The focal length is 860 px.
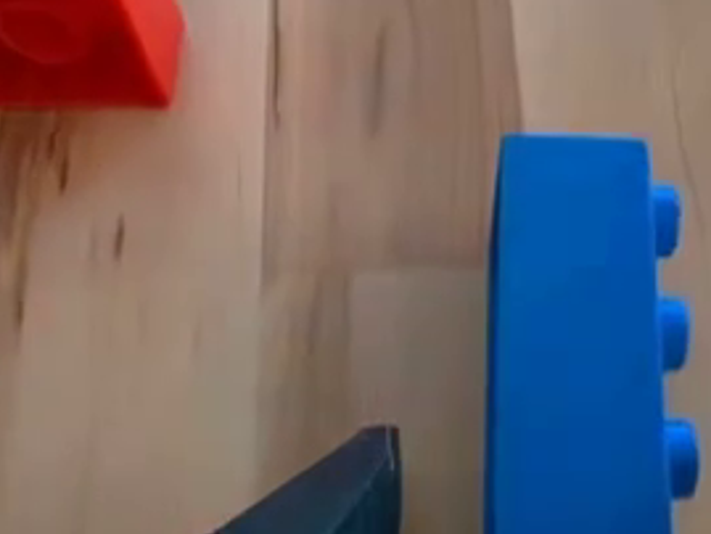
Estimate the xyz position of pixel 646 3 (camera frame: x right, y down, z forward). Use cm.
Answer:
(5.5, -5.0, 15.9)

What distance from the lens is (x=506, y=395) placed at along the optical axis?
0.096m

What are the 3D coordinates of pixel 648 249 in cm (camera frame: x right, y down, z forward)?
(3.6, -0.2, 10.2)

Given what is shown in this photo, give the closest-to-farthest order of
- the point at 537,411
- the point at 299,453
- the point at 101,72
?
the point at 537,411, the point at 299,453, the point at 101,72

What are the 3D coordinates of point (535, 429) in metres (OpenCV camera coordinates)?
(0.020, 0.018, 0.094)

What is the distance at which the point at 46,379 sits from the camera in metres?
0.136

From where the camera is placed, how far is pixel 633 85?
0.151 metres

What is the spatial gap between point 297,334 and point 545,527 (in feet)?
0.187

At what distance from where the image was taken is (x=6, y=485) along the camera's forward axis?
0.129m

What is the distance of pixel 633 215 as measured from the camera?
0.344 feet

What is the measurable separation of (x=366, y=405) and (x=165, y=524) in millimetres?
33

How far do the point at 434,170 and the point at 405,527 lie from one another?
59 millimetres

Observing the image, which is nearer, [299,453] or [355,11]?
[299,453]

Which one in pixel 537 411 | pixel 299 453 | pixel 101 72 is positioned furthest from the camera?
pixel 101 72

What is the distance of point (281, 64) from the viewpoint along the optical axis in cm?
15.8

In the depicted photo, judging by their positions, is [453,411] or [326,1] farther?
[326,1]

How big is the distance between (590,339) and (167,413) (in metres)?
0.066

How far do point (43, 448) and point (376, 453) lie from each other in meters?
0.059

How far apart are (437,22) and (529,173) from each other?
6.1 centimetres

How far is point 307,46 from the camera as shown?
0.523 feet

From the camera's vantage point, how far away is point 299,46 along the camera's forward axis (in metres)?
0.160

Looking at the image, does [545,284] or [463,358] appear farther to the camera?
[463,358]

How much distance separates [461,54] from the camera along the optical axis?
15.6 centimetres
